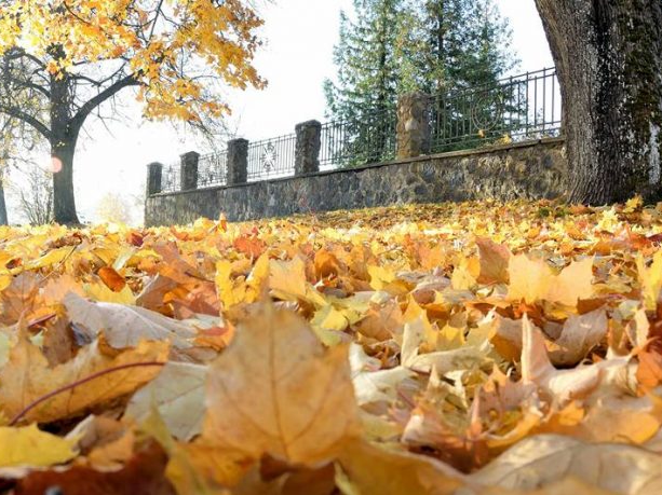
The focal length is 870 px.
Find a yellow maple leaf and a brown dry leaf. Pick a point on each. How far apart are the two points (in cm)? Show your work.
Yellow maple leaf: at (280, 393), depth ≈ 50.1 cm
Brown dry leaf: at (81, 397), depth ≈ 53.6 cm
Difference across the image ≈ 12.1 cm
Depth difference = 53.6 − 50.1 = 3.5 cm
Distance = √(difference across the image² + depth difference²) = √(12.1² + 3.5²) = 12.6 cm
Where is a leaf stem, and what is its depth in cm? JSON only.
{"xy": [78, 384], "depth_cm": 53.2}
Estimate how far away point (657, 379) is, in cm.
55.4
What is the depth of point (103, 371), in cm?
53.4
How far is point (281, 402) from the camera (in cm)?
50.2
